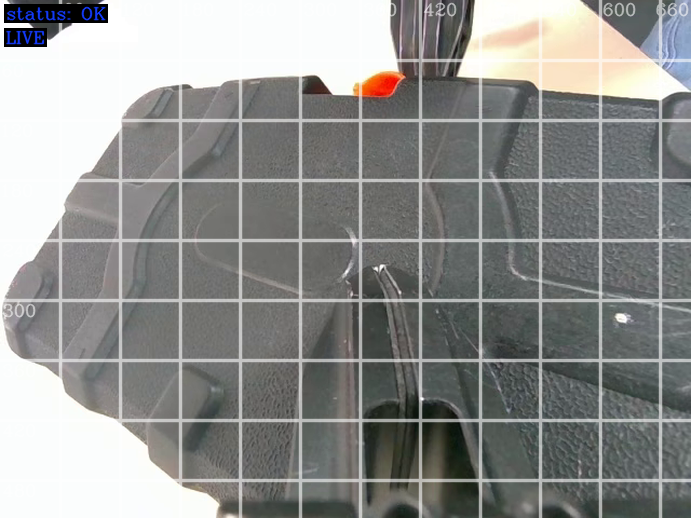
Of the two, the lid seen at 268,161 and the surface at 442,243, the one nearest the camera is the surface at 442,243.
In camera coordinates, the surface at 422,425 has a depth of 6 centimetres.
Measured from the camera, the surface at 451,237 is 11 centimetres away.
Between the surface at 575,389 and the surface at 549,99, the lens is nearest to the surface at 575,389.
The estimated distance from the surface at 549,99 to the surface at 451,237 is 5 centimetres.
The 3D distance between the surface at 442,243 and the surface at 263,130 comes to 9 centimetres.
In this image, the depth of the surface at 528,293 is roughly 10 centimetres.
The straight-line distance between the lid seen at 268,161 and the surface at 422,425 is 12 centimetres.
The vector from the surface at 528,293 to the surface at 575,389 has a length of 2 centimetres.
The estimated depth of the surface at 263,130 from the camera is 16 centimetres.
